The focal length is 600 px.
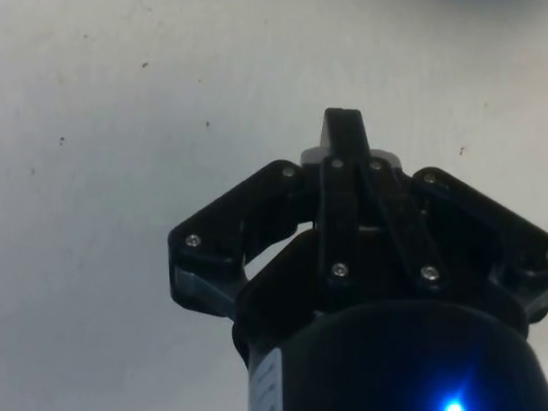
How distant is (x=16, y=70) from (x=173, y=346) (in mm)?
256

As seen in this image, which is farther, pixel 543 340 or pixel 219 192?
pixel 543 340

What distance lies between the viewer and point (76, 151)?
42.2cm

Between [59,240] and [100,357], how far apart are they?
4.73 inches

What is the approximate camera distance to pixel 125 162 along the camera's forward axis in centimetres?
43.0

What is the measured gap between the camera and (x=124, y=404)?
1.778ft

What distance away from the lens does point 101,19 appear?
0.383m

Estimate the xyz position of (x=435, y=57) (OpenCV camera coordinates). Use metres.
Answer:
(0.110, -0.101, 0.419)

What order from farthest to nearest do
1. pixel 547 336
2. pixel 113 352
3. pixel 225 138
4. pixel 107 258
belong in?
pixel 547 336, pixel 113 352, pixel 107 258, pixel 225 138

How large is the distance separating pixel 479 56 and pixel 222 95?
0.177 m

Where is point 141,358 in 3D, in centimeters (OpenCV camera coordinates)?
(-11.4, 13.3, 52.0)

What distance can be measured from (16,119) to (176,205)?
0.403 ft

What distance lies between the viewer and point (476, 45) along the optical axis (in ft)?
1.373

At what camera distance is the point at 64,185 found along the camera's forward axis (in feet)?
1.421

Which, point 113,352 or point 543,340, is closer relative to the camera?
point 113,352

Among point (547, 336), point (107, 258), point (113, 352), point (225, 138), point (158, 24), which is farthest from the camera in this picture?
point (547, 336)

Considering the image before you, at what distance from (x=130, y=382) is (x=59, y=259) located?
0.139 metres

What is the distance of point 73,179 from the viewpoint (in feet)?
1.417

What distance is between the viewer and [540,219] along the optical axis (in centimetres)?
49.4

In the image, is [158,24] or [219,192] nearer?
[158,24]

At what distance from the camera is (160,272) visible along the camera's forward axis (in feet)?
1.570

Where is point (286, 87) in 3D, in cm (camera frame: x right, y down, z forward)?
(0.8, -8.1, 41.8)

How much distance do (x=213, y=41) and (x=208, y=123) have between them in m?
0.057
